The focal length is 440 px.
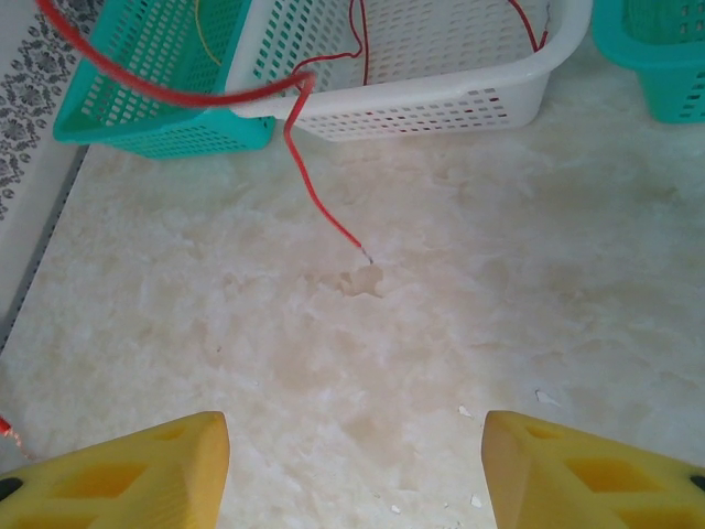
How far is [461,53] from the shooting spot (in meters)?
0.379

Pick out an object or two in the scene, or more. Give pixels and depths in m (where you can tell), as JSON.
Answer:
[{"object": "white basket", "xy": [441, 105]}, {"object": "table", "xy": [463, 331], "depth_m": 0.309}, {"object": "yellow cable", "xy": [197, 20]}]

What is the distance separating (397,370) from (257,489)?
0.149m

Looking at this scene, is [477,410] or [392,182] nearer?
[477,410]

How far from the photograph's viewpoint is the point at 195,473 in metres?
0.075

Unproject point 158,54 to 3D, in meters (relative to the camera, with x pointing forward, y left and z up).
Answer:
(0.560, 0.254, 0.280)

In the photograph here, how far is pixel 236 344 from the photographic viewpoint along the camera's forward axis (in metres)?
0.399

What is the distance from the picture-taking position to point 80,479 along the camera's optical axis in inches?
2.62

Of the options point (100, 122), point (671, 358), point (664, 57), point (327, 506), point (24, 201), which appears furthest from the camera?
point (24, 201)

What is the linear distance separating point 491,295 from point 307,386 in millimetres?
161

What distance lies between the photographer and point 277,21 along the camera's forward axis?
381mm

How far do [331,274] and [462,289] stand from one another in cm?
11.5

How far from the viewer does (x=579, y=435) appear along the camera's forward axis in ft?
0.253

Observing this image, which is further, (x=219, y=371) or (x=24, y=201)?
(x=24, y=201)

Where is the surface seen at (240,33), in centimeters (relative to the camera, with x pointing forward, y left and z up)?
(36.4, 9.5, 20.0)

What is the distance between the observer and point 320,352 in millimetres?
356

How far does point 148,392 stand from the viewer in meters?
0.431

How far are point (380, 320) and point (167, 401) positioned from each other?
0.756ft
